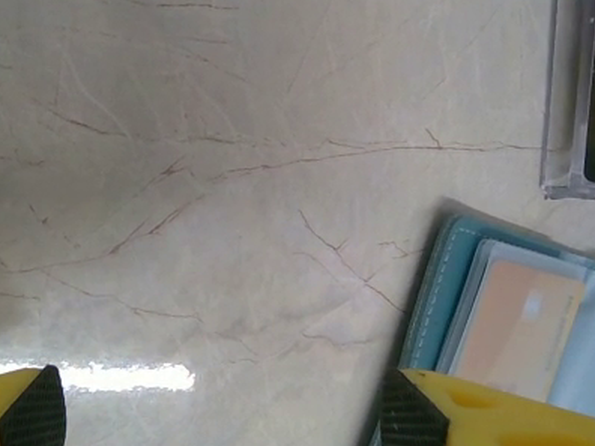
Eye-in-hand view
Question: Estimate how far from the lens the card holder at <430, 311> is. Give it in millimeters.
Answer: 163 millimeters.

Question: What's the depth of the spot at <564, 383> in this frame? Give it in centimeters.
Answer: 21 centimeters.

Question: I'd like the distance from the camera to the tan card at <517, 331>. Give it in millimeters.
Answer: 183 millimeters.

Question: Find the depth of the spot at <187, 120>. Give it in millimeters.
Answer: 113 millimeters.

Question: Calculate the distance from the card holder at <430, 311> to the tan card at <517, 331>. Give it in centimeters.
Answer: 4 centimeters.

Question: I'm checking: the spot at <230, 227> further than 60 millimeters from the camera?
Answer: Yes.

